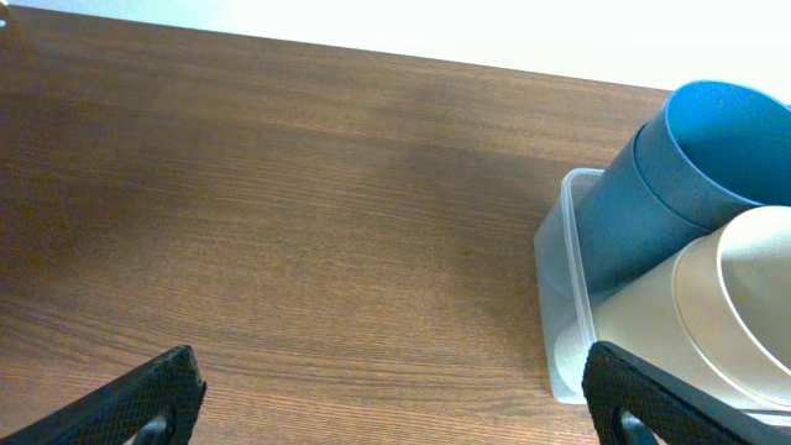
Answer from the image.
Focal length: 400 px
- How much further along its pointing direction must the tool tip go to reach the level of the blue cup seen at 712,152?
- 19.0 cm.
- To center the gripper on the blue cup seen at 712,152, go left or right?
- Right.
